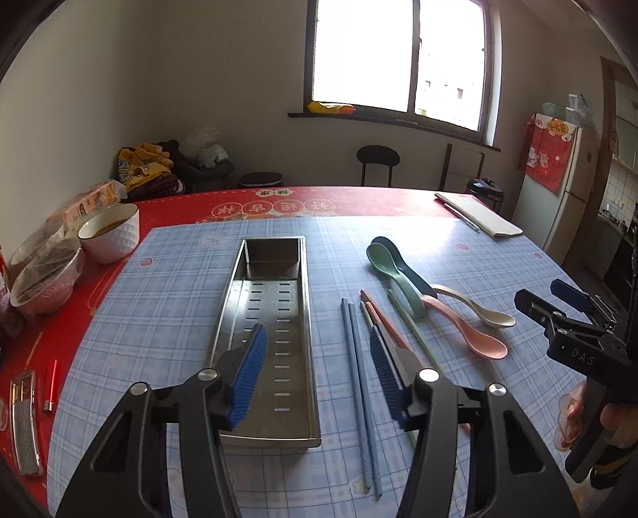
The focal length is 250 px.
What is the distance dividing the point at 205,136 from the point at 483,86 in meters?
1.932

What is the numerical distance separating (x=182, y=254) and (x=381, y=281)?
1.084 ft

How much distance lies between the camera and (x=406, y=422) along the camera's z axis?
0.061 m

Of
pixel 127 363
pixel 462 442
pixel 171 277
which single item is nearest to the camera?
pixel 462 442

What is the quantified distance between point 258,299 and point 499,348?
0.308 metres

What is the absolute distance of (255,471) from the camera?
0.141 m

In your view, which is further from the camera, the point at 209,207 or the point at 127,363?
the point at 209,207

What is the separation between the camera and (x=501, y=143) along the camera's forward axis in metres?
1.293

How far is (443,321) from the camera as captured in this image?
0.927 ft

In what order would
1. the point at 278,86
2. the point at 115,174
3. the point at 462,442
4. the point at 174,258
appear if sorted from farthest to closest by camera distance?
the point at 278,86
the point at 115,174
the point at 174,258
the point at 462,442

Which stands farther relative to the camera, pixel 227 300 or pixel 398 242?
pixel 398 242

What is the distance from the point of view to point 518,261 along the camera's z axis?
0.408 metres

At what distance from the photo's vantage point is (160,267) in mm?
347

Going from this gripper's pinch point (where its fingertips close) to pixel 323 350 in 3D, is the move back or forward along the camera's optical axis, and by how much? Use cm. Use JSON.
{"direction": "forward", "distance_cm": 11.9}

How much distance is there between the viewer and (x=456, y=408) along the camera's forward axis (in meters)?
0.056

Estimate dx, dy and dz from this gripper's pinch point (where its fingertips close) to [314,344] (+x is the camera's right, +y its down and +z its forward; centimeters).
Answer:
(-0.2, 5.0, 12.5)

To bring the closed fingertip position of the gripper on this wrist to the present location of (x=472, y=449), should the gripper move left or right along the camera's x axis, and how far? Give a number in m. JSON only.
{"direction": "right", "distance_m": 0.052}

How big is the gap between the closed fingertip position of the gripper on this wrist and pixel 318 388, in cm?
11.6

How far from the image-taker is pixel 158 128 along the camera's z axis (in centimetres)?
98.7

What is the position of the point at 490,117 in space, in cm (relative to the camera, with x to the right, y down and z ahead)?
(130.3, -110.7, 124.4)

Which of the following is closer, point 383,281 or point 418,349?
point 418,349

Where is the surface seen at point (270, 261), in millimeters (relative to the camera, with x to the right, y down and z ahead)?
(-71, -6, 372)

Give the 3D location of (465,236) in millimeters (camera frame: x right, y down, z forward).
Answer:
(336, -65, 479)

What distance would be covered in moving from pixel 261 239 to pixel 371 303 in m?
0.178

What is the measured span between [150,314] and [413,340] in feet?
1.091

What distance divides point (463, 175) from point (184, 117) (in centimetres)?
181.5

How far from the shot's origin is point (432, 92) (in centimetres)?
121.0
